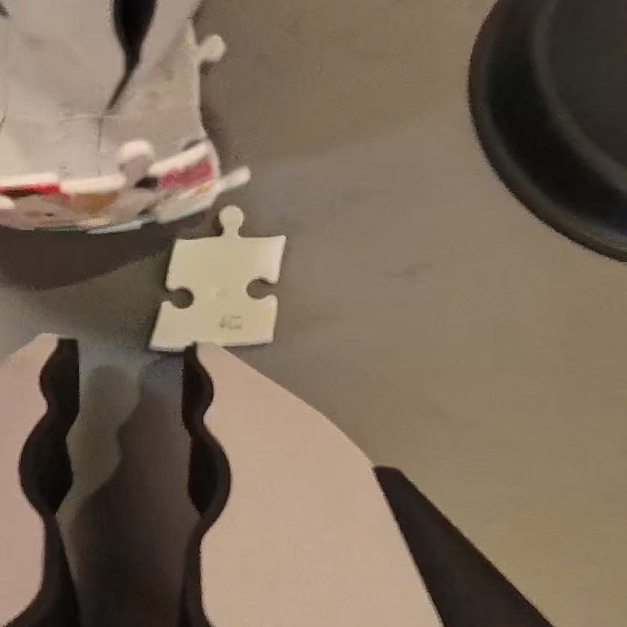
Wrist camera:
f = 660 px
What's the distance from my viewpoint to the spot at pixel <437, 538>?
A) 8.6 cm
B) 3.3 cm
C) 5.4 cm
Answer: A) 8.6 cm
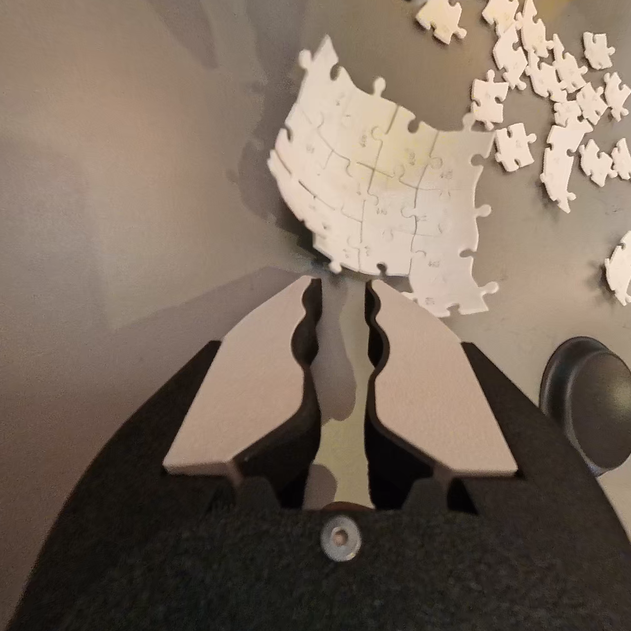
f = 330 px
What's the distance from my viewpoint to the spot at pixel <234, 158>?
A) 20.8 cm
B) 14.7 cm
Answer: B) 14.7 cm
